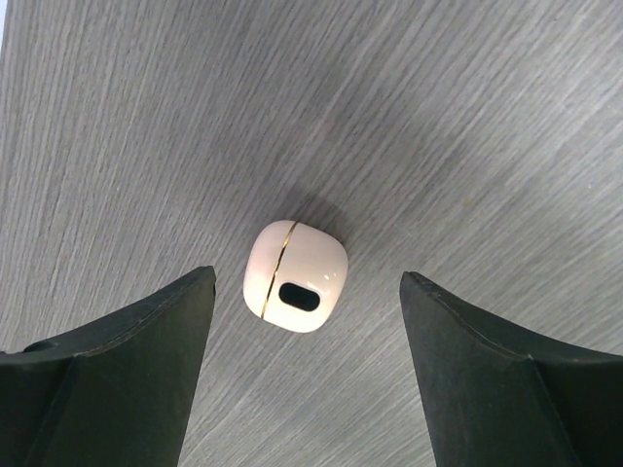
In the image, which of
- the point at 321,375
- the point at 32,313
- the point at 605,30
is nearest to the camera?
the point at 605,30

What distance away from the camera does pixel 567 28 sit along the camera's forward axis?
0.125 meters

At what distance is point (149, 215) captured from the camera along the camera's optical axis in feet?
0.657

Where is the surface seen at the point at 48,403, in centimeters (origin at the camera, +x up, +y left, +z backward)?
(-2.6, 4.0, -5.7)

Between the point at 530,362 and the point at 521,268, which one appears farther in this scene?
the point at 521,268

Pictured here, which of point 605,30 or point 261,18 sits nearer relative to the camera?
point 605,30

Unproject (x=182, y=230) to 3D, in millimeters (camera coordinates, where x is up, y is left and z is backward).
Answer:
(2, 68, -199)

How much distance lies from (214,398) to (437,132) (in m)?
0.214

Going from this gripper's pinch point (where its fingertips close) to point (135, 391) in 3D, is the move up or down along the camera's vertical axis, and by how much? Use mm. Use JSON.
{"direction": "down", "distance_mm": 17}

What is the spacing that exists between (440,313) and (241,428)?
0.685 feet

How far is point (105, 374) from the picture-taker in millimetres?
72

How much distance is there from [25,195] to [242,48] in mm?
159

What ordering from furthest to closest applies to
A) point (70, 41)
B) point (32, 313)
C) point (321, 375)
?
point (32, 313)
point (321, 375)
point (70, 41)

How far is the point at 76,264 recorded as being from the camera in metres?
0.230

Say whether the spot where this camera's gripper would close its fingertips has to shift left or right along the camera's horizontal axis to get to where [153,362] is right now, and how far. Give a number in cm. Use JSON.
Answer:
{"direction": "left", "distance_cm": 3.6}

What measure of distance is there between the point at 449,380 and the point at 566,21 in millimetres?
121

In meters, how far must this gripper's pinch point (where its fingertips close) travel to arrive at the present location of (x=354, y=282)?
0.045

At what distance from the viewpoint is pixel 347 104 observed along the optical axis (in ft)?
0.500

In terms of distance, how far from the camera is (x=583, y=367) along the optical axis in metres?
0.049

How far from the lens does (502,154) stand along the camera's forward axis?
0.146 metres

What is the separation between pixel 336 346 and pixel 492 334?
13.4 cm

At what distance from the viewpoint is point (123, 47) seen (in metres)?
0.165

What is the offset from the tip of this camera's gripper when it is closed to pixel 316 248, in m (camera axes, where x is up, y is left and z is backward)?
(0.011, -0.004, -0.015)

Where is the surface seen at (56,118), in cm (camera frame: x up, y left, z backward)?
(5.8, 12.8, -18.9)

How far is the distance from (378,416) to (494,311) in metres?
0.097

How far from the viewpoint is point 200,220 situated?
19.4cm

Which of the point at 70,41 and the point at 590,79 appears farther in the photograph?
the point at 70,41
